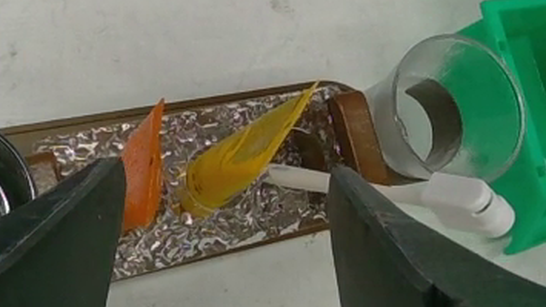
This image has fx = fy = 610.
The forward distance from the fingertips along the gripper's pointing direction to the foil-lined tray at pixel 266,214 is 3.0 inches.
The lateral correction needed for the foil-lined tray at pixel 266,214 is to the right.
